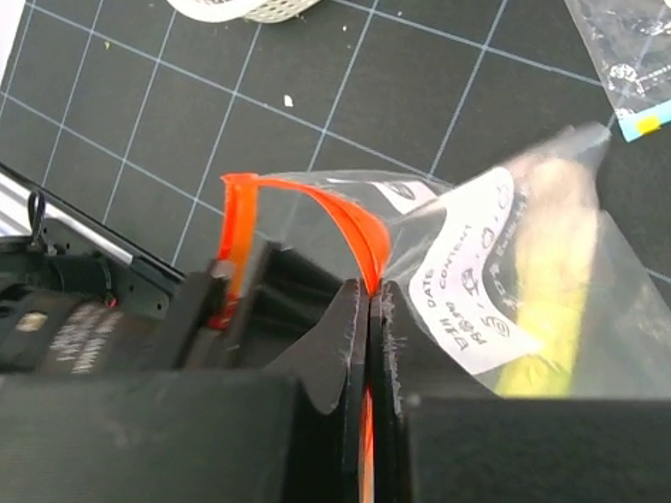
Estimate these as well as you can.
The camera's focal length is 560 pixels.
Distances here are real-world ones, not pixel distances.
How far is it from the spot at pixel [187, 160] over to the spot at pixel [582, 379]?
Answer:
15.7 in
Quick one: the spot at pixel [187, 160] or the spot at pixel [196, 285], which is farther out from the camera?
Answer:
the spot at pixel [187, 160]
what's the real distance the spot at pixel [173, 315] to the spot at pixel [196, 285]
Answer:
0.6 in
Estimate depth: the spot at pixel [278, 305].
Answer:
8.2 in
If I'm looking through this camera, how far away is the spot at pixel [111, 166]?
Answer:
23.5 in
